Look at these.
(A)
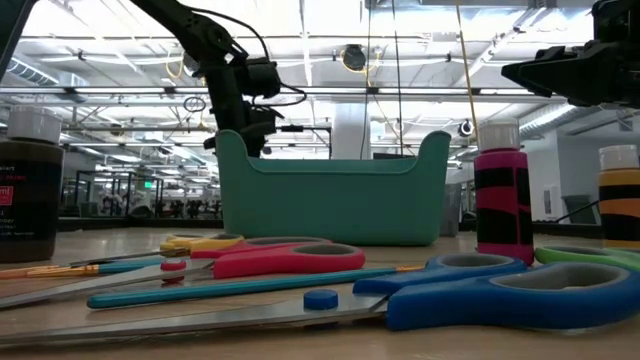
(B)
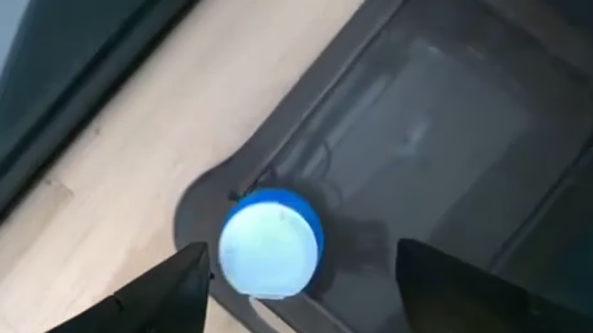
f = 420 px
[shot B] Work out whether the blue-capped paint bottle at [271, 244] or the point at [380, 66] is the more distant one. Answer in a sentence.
Comparing the blue-capped paint bottle at [271, 244] with the point at [380, 66], the object at greater depth is the point at [380, 66].

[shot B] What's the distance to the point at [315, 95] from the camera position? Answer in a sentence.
The z-distance from the camera to the point at [315, 95] is 21.8 centimeters.

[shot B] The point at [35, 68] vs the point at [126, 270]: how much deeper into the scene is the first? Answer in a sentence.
How much farther the point at [35, 68] is than the point at [126, 270] from the camera: 35.7 centimeters.

